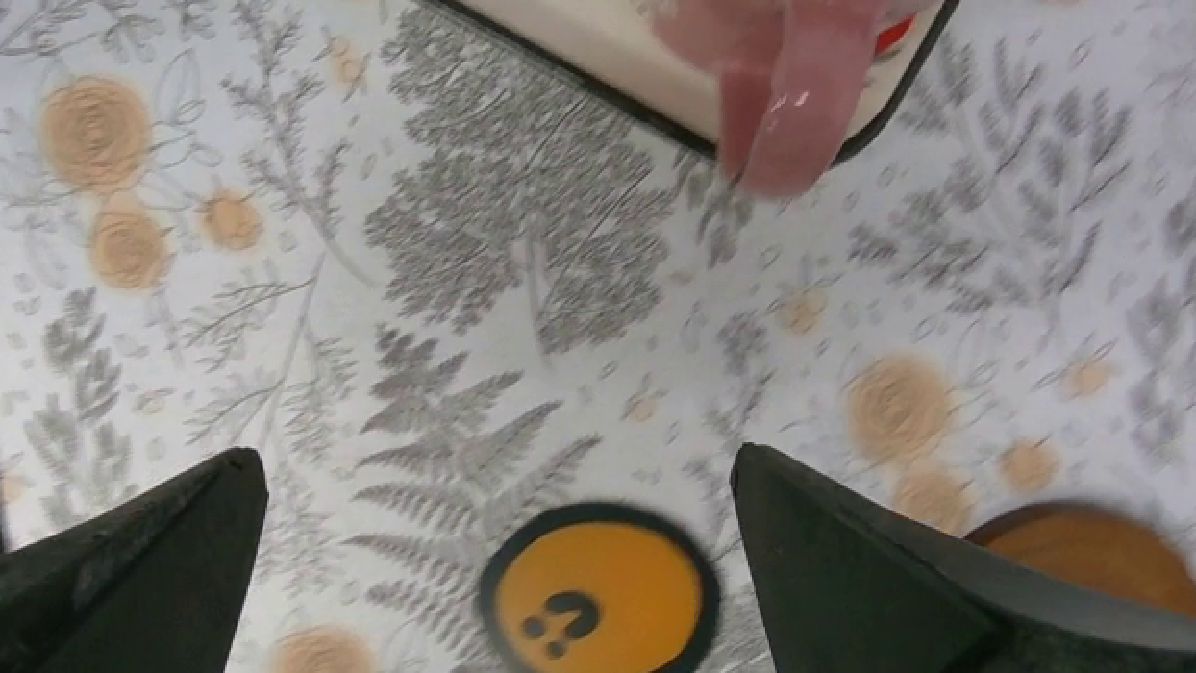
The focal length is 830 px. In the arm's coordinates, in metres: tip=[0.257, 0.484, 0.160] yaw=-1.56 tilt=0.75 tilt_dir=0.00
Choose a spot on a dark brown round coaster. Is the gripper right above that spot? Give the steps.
Dark brown round coaster: pixel (1091, 547)
Where the gripper would land: (501, 355)
Offset right in the picture: about 0.215 m
Offset up in the picture: about -0.071 m
Picture right, in the arm's axes = (cos(yaw), sin(yaw)) = (cos(-1.56), sin(-1.56)) = (0.011, -1.000)
Picture up, in the arm's axes = (-sin(yaw), cos(yaw)) = (1.000, 0.011)
Move = offset right * picture right + offset up * picture up = 0.215 * (0.011, -1.000) + (-0.071) * (1.000, 0.011) = (-0.069, -0.216) m
New position = tip + move = (0.257, 0.484) + (-0.069, -0.216) = (0.188, 0.268) m
Distance to move = sqrt((-0.069)^2 + (-0.216)^2) = 0.227 m
Lined up (within 0.02 m)? 0.227 >= 0.02, so no
